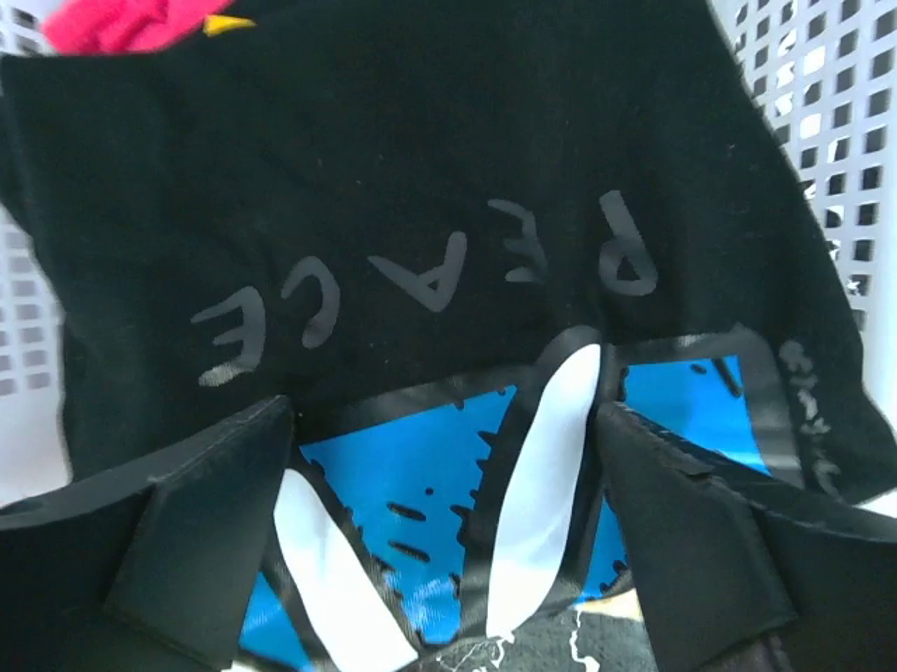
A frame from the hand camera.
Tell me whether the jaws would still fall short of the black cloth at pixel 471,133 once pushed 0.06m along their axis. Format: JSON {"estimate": true}
